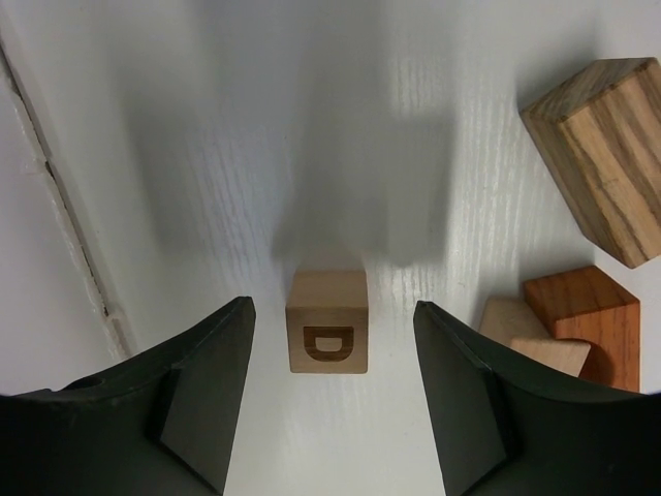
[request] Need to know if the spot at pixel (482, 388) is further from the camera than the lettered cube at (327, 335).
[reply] No.
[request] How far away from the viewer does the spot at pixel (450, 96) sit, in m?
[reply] Roughly 0.141 metres.
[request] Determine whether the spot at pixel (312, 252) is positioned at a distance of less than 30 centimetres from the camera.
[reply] Yes.
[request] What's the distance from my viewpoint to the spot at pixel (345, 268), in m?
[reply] Roughly 0.169 metres from the viewpoint.
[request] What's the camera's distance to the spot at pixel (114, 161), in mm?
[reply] 152 millimetres or so.
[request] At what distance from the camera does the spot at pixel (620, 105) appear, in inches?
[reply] Roughly 4.5 inches.
